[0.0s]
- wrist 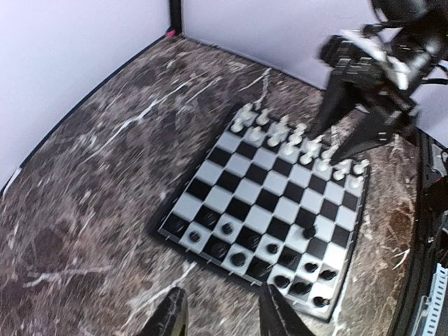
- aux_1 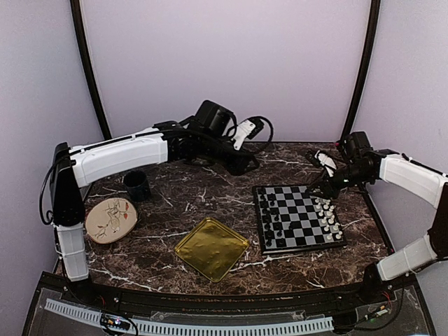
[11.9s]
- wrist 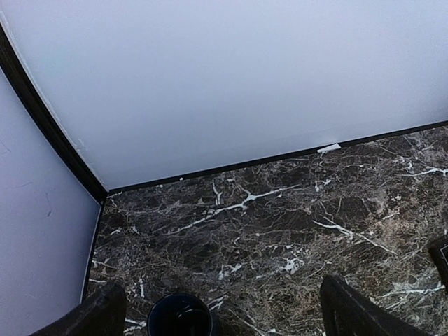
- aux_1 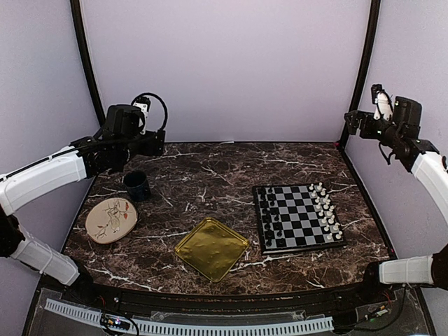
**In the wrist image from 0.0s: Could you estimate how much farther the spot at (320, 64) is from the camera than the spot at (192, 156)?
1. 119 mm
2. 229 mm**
1

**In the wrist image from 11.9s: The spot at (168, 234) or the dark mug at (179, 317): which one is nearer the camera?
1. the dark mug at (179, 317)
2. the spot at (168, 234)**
1

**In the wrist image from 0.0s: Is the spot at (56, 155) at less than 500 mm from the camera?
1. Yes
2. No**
1

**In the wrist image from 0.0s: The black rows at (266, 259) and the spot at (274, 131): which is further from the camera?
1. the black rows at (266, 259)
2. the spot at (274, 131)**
2

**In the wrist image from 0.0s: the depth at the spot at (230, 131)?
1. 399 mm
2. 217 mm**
1

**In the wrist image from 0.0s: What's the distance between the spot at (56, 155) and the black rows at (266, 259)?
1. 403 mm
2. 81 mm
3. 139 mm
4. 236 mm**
1

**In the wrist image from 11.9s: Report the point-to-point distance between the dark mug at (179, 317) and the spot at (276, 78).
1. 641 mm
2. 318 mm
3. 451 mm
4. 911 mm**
3

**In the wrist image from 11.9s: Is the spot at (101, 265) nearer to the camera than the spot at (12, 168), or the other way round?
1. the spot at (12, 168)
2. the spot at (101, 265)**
1

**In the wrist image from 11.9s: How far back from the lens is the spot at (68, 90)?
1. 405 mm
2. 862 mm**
1

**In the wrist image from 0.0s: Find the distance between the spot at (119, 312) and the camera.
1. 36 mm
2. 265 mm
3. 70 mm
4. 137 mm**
2

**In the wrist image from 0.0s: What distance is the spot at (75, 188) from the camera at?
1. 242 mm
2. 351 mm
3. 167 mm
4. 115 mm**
2

